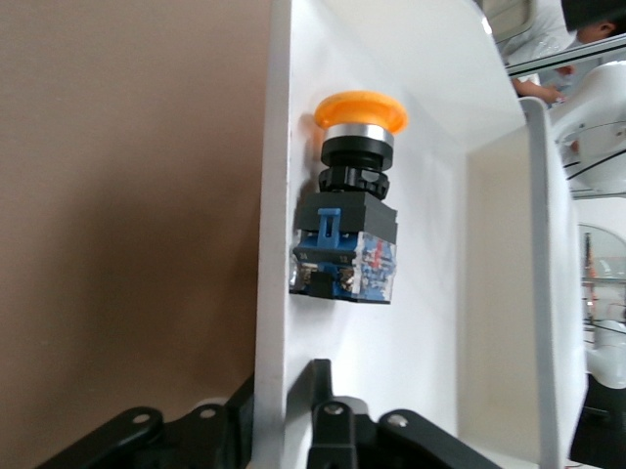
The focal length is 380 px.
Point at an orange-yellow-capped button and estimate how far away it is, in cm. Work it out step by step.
Location: (375, 107)
Opposite edges: (317, 107), (406, 114)
Apparent span = sqrt((406 - 317)**2 + (114 - 107)**2) = 89 px
Physical span ~ 4.0 cm
Depth = focal length * physical span / apparent span = 380 * 4.0 / 89 = 17.1 cm
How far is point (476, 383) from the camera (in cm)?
30.8
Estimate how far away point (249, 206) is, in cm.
42.9
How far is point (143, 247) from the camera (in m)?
0.328
